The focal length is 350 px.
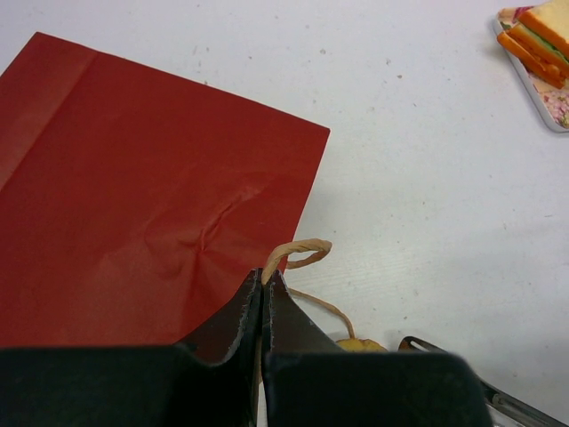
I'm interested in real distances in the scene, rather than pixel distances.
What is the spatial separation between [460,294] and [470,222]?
85 mm

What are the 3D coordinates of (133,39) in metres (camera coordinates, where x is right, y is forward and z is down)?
(-0.196, 0.430, -0.221)

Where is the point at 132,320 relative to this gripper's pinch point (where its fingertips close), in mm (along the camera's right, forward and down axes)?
(-79, 41, 33)

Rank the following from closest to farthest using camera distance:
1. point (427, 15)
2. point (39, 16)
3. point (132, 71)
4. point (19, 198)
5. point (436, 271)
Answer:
1. point (19, 198)
2. point (132, 71)
3. point (436, 271)
4. point (39, 16)
5. point (427, 15)

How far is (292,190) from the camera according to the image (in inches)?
9.06

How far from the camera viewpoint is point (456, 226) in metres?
0.395

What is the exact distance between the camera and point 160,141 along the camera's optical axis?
239 millimetres

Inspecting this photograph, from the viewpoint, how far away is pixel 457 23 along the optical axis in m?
0.509

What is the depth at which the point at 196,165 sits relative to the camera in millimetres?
232

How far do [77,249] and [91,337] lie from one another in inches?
2.11

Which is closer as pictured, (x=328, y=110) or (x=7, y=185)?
(x=7, y=185)

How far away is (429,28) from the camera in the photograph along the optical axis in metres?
0.498

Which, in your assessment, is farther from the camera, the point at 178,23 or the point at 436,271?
the point at 178,23

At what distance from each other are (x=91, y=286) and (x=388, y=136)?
35.6 centimetres

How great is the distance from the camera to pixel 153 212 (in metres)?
0.214

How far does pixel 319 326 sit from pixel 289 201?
144 millimetres

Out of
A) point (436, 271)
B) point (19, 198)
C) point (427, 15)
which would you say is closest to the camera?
point (19, 198)

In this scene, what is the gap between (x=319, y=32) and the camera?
470 mm

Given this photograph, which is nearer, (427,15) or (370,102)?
(370,102)

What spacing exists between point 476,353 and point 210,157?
22.2cm

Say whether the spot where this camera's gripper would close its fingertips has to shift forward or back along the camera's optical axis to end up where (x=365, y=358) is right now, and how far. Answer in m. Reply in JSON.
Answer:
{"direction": "back", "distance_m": 0.114}

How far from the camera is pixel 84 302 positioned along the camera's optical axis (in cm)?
19.3

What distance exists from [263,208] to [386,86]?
31.8cm

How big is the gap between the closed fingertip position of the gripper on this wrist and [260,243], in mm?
62

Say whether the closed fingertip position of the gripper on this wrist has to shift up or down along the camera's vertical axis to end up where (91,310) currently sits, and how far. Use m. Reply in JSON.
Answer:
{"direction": "down", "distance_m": 0.028}

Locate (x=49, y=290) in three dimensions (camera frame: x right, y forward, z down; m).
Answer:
(-0.137, 0.196, 0.042)

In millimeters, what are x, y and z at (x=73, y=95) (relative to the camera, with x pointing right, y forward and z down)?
(-162, 256, -90)
